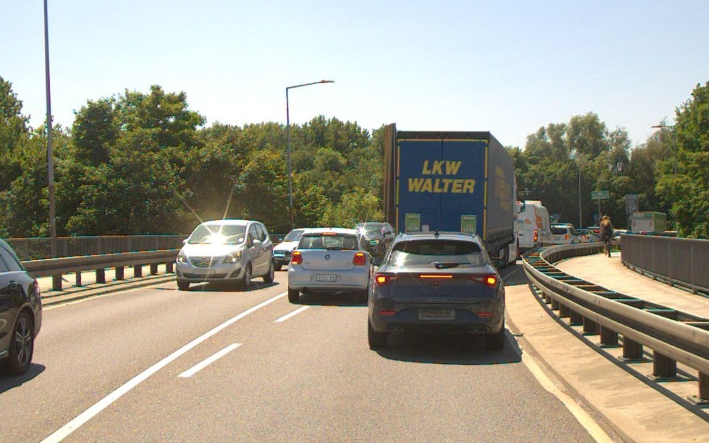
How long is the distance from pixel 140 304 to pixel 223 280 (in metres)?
4.24

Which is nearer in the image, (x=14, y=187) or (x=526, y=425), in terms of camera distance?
(x=526, y=425)

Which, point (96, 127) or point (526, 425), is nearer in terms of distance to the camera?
point (526, 425)

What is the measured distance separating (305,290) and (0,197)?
4087 centimetres

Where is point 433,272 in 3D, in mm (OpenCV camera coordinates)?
(925, 574, 11583)

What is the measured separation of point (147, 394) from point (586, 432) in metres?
4.00

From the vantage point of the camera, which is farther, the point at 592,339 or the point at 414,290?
the point at 592,339

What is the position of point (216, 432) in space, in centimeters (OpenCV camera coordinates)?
(-105, 152, 748)

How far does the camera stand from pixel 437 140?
27391 millimetres

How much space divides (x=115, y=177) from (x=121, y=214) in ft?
8.46

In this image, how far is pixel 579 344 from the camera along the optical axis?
1230 cm

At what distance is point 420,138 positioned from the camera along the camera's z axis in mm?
27521

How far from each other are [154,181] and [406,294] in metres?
40.4

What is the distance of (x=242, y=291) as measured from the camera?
23.2 meters

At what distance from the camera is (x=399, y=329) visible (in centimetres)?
1170

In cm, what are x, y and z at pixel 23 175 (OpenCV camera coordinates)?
(-2015, -265, 6010)

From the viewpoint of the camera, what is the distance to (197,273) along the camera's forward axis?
2300 centimetres

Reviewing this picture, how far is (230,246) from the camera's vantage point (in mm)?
23652

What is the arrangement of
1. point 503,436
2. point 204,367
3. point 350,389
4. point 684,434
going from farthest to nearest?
point 204,367
point 350,389
point 503,436
point 684,434

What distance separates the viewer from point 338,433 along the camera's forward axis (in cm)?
745

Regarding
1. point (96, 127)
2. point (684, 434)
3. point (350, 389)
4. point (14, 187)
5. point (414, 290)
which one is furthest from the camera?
point (14, 187)

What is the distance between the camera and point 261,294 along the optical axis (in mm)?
22132

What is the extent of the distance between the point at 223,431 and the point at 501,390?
3.18 m
